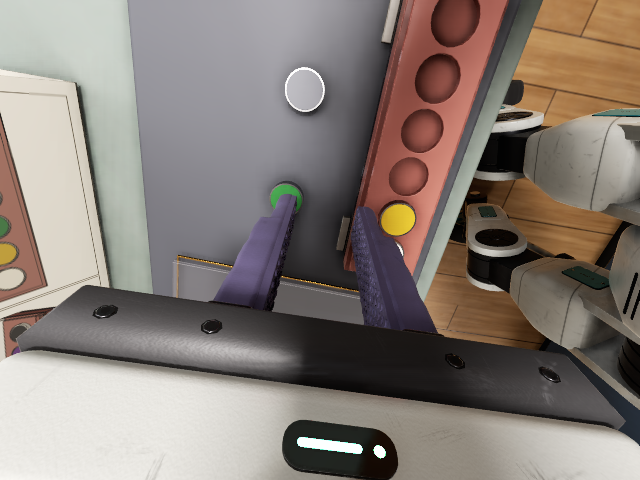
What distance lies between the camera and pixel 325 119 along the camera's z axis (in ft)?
0.71

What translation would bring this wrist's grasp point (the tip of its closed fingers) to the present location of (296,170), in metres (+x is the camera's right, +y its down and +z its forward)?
(-0.021, -0.037, 0.024)

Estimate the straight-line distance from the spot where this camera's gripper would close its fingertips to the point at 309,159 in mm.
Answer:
50

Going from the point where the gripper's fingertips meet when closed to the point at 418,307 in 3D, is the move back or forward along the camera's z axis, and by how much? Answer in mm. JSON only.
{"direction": "back", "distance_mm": 98}

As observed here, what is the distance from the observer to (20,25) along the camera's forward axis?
20.6 cm

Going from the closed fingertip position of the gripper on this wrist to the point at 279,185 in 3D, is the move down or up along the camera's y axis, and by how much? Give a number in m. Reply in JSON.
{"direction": "up", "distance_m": 0.025}

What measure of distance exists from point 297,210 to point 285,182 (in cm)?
2.3

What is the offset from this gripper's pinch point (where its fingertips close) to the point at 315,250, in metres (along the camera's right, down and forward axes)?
(-0.007, 0.025, 0.054)

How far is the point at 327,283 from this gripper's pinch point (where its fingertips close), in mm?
88

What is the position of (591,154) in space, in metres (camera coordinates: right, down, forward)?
(0.357, -0.113, 0.401)

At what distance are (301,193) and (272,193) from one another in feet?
0.07

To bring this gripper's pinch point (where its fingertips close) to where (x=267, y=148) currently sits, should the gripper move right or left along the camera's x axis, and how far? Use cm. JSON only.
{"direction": "left", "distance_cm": 4.2}

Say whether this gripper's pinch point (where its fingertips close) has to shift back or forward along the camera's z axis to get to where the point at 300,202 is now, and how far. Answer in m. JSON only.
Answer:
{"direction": "forward", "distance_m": 0.026}

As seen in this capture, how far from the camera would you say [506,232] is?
2.305 feet

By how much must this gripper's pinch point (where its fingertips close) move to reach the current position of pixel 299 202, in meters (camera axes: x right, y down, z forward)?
(-0.019, -0.013, 0.026)

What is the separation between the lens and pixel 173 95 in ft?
0.69

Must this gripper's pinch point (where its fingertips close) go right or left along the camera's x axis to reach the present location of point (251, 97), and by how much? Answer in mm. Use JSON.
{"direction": "left", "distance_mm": 50}

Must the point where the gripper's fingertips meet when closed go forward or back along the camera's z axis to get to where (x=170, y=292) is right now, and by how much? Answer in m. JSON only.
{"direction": "forward", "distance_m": 0.076}

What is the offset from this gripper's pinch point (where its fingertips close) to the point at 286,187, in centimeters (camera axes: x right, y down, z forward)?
(-2.8, -2.4, 2.1)
